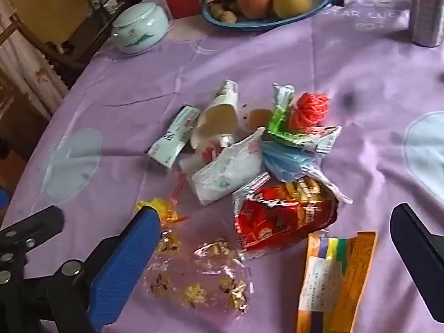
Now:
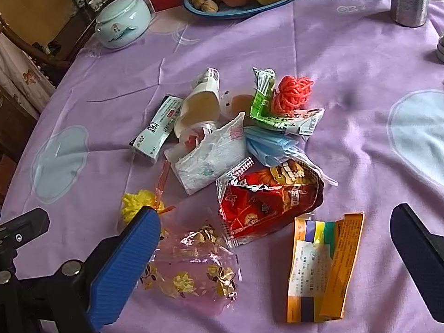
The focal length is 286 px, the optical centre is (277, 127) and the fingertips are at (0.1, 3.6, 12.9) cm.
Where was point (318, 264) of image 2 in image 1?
[329, 280]
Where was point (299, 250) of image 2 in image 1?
[311, 266]
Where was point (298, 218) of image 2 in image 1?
[312, 234]
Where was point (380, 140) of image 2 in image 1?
[394, 160]
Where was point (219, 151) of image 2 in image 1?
[236, 164]
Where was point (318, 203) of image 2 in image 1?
[332, 220]
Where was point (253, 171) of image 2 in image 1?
[270, 186]
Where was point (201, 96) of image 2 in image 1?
[219, 108]
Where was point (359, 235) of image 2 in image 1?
[371, 253]
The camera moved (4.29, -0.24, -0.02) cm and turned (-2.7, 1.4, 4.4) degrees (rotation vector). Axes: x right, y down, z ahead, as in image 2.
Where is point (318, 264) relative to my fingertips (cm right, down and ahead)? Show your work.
In image 1: (329, 280)
Lens distortion: too large to triangulate
Depth by eye ≈ 24.8 cm
Right of the camera ≈ 3.9 cm
Down from the camera ≈ 13.0 cm
From the fingertips = (right, down, depth) - fingertips = (3.9, 13.0, 24.8) - (0.1, 3.6, 12.9) = (3.8, 9.4, 11.9) cm
Would closing now pinch that exact spot? no
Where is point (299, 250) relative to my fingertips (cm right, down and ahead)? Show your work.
In image 1: (311, 266)
Lens distortion: too large to triangulate
Depth by eye ≈ 24.8 cm
Right of the camera ≈ 2.0 cm
Down from the camera ≈ 11.4 cm
From the fingertips = (right, down, depth) - fingertips = (2.0, 11.4, 24.8) - (0.1, 3.6, 12.9) = (1.9, 7.8, 11.9) cm
Would closing now pinch that exact spot? no
